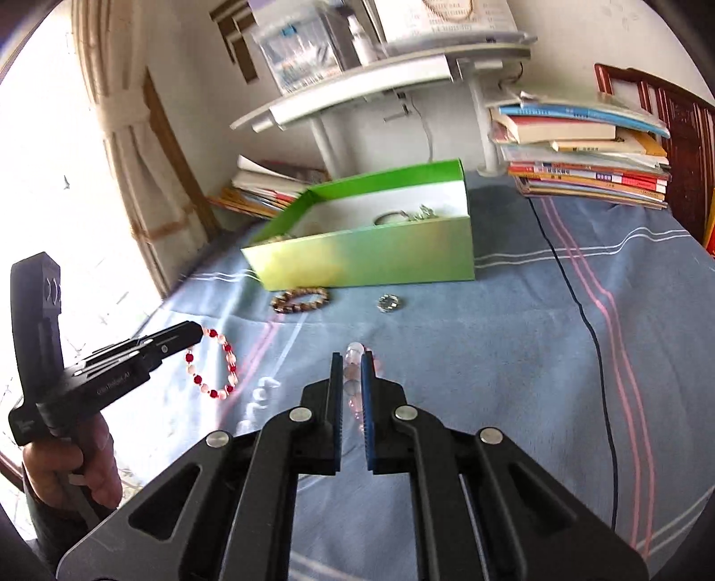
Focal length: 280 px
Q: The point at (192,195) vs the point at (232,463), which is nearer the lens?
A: the point at (232,463)
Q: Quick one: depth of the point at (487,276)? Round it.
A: around 26cm
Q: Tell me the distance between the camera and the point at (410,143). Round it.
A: around 56cm
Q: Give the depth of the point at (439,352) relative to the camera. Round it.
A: around 22cm
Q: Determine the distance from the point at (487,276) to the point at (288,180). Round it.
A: around 46cm
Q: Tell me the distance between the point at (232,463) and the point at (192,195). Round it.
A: around 66cm
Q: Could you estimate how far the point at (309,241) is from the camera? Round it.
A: around 29cm
